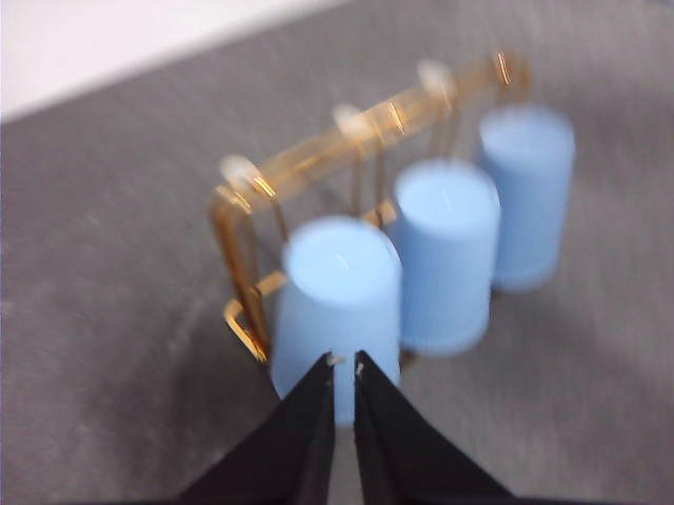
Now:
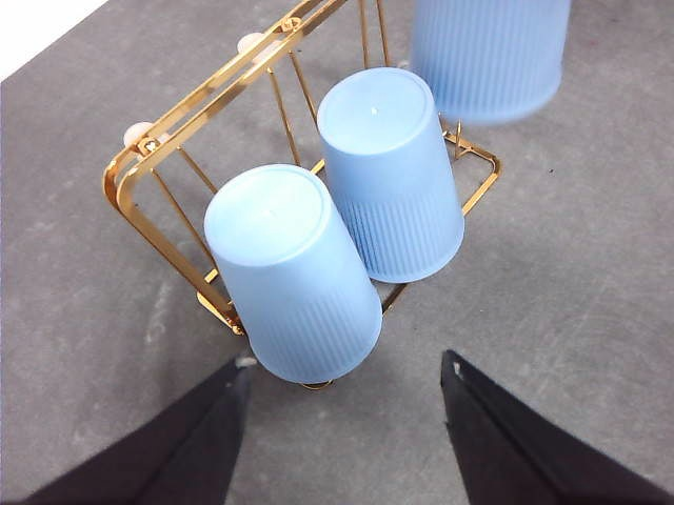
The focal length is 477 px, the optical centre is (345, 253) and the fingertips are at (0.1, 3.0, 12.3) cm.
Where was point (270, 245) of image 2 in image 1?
[341, 289]
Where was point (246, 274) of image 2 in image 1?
[316, 308]
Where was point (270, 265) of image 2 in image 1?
[336, 305]
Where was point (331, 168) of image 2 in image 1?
[398, 237]
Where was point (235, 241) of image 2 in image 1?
[313, 278]
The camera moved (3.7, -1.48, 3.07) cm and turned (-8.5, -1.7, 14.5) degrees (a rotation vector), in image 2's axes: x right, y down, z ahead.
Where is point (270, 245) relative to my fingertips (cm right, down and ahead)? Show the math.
Same point in image 1: (341, 289)
Lens distortion: small
Without the rotation = (341, 289) rotated by (8.5, 1.7, -14.5) degrees = (355, 217)
Parallax in x = 355 − 270 = 85 px
Pixels from centre = 355 − 345 = 10 px
Depth = (focal length × move right − pixels from centre × move ahead) / parallax = (477 × 3.7 − 10 × 3.07) / 85 = (1764.9 − 30.7) / 85 = 1734.2 / 85 = 20.4 cm
Right of the camera = (x − centre x) × depth / focal length = (270 − 345) × 20.4 / 477 = -3.2 cm
Down from the camera = (y − centre y) × depth / focal length = (245 − 253) × 20.4 / 477 = -0.3 cm
Offset = (right, down, depth) − fingertips = (-3.2, -0.3, 20.4) − (0.1, 3.0, 12.3) = (-3.3, -3.3, 8.1) cm
Between the fingers? no
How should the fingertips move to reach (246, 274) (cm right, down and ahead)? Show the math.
Same point in image 1: (316, 308)
Lens distortion: small
Without the rotation = (316, 308) rotated by (8.5, 1.7, -14.5) degrees = (336, 241)
Parallax in x = 336 − 246 = 90 px
Pixels from centre = 336 − 345 = -9 px
Depth = (focal length × move right − pixels from centre × move ahead) / parallax = (477 × 3.7 − (-9) × 3.07) / 90 = (1764.9 − (-27.63)) / 90 = 1792.53 / 90 = 19.9 cm
Right of the camera = (x − centre x) × depth / focal length = (246 − 345) × 19.9 / 477 = -4.1 cm
Down from the camera = (y − centre y) × depth / focal length = (274 − 253) × 19.9 / 477 = 0.9 cm
Offset = (right, down, depth) − fingertips = (-4.1, 0.9, 19.9) − (0.1, 3.0, 12.3) = (-4.2, -2.1, 7.6) cm
Between the fingers? no
